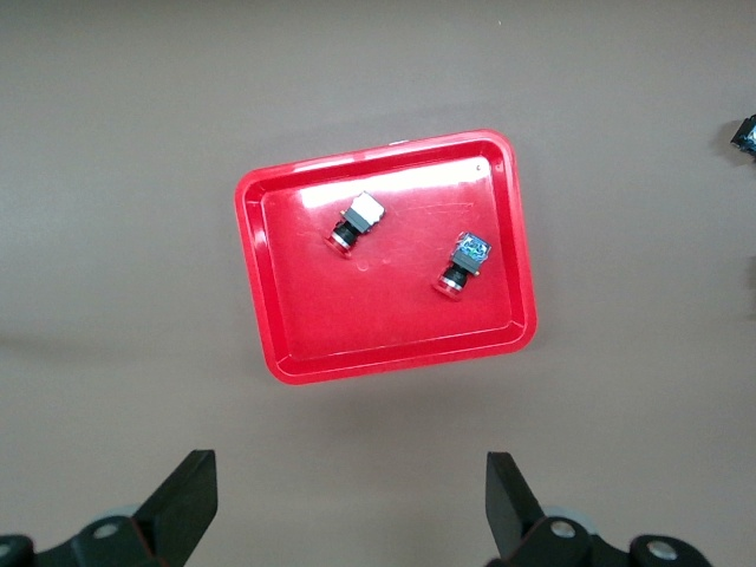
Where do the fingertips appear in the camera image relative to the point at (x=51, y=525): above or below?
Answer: above
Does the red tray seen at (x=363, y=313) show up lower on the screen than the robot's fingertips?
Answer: no
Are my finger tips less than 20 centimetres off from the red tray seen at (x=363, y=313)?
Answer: no
